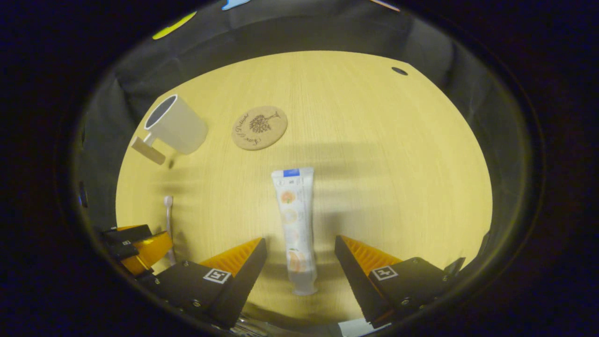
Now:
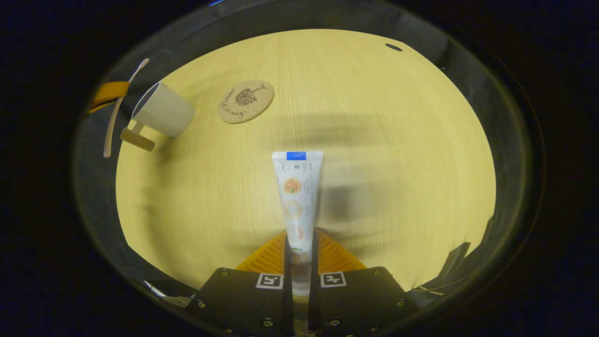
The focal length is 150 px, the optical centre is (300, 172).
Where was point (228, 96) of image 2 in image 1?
[243, 120]
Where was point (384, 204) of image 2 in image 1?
[385, 227]
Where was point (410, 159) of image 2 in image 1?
[409, 186]
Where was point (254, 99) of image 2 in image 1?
[268, 127]
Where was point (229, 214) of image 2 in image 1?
[241, 234]
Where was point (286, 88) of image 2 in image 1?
[297, 117]
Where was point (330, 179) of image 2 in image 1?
[336, 205]
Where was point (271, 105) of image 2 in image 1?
[285, 135]
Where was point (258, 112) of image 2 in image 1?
[272, 141]
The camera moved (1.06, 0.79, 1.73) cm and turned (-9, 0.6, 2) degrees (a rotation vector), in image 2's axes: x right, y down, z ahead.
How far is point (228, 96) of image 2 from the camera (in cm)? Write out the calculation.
In image 1: (243, 120)
Lens distortion: too large to triangulate
Depth ≈ 19.2 cm
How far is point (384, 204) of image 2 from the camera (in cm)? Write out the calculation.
In image 1: (385, 227)
Lens distortion: too large to triangulate
Depth ≈ 14.1 cm
